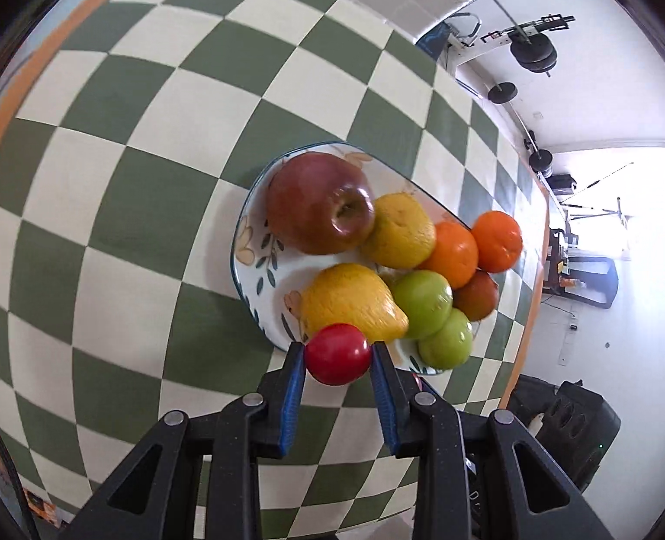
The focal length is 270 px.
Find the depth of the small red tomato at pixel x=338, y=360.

10.9 cm

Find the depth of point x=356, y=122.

20.5 cm

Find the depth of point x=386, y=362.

10.0 cm

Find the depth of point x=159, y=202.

14.2 cm

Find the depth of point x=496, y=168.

32.0 cm

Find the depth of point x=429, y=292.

18.2 cm

